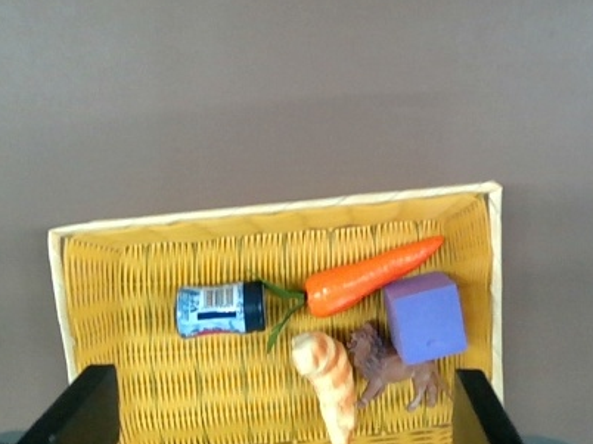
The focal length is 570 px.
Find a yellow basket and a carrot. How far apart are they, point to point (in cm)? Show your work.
Yellow basket: pixel (223, 443), depth: about 56.6 cm
Carrot: pixel (334, 289), depth: about 52.3 cm
Offset in the image plane: about 19.6 cm
Depth offset = 56.6 - 52.3 = 4.3 cm
Distance = sqrt(offset in the image plane^2 + depth offset^2) = sqrt(19.6^2 + 4.3^2) = 20.1 cm
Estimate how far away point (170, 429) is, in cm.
56.2
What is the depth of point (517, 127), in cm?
55.0
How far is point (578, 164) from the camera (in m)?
0.56
